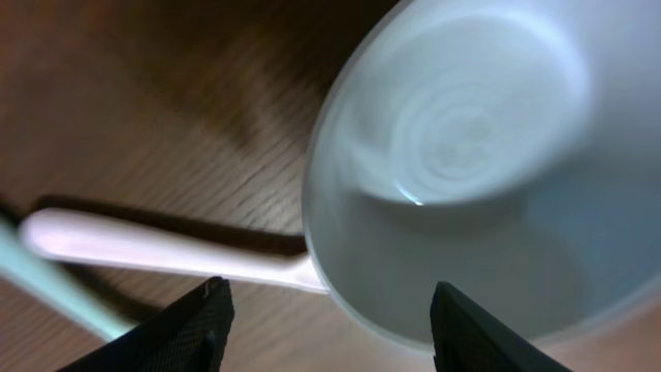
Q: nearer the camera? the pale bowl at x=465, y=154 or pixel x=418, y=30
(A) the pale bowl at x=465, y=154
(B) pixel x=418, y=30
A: (B) pixel x=418, y=30
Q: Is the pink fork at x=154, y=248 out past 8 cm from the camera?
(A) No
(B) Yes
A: (B) Yes
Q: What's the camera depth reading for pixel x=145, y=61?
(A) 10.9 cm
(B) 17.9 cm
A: (A) 10.9 cm
